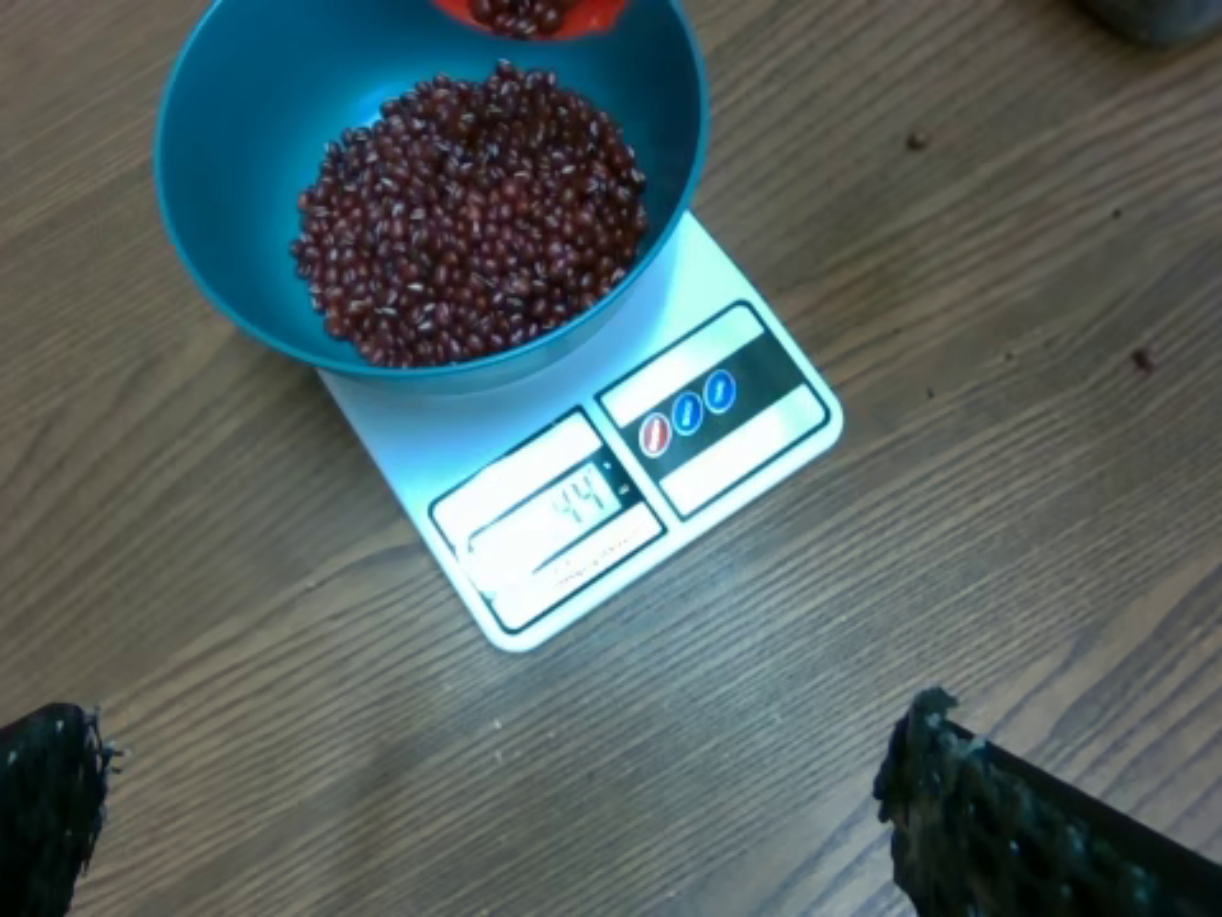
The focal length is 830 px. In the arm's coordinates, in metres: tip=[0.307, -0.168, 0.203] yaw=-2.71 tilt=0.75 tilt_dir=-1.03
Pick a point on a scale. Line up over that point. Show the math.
Scale: at (561, 472)
Going straight down, the gripper lands at: (559, 724)
Offset right in the image ≈ 0.002 m
Offset up in the image ≈ 0.087 m
Image right, in the arm's axes = (cos(yaw), sin(yaw)) = (cos(-2.71), sin(-2.71)) = (-0.908, -0.418)
Image up, in the arm's axes = (-sin(yaw), cos(yaw)) = (0.418, -0.908)
Move = offset right × image right + offset up × image up = 0.002 × (-0.908, -0.418) + 0.087 × (0.418, -0.908) = (0.035, -0.080) m
New position = tip + move = (0.307, -0.168) + (0.035, -0.080) = (0.342, -0.248) m
Distance to move = √(0.035² + (-0.080)²) = 0.087 m
Lined up before the move (within 0.02 m)? 0.087 ≥ 0.02, so no
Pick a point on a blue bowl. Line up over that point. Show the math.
Blue bowl: at (288, 67)
Going straight down, the gripper lands at: (559, 724)
Offset right in the image ≈ -0.092 m
Offset up in the image ≈ 0.223 m
Image right, in the arm's axes = (cos(yaw), sin(yaw)) = (cos(-2.71), sin(-2.71)) = (-0.908, -0.418)
Image up, in the arm's axes = (-sin(yaw), cos(yaw)) = (0.418, -0.908)
Move = offset right × image right + offset up × image up = -0.092 × (-0.908, -0.418) + 0.223 × (0.418, -0.908) = (0.177, -0.164) m
New position = tip + move = (0.307, -0.168) + (0.177, -0.164) = (0.484, -0.332) m
Distance to move = √(0.177² + (-0.164)²) = 0.241 m
Lined up before the move (within 0.02 m)? 0.241 ≥ 0.02, so no
